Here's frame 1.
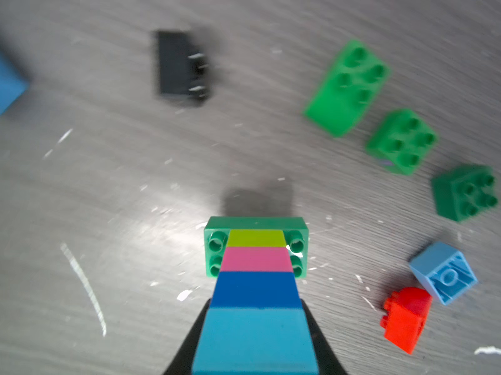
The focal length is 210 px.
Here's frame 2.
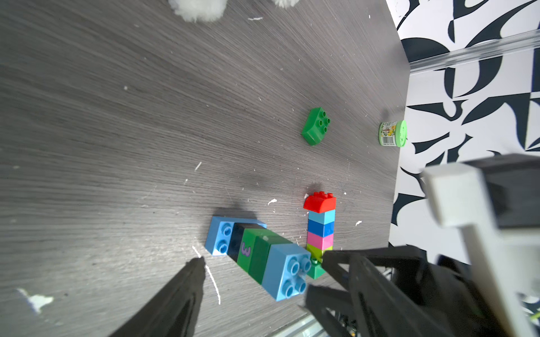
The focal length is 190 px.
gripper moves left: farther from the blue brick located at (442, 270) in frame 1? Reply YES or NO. YES
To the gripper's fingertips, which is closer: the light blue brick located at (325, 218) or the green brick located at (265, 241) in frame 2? The green brick
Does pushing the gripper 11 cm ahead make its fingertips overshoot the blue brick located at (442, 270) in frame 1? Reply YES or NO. YES
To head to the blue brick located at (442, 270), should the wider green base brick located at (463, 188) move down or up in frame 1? Down
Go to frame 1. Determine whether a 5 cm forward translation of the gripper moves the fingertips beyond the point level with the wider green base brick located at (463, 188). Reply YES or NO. NO
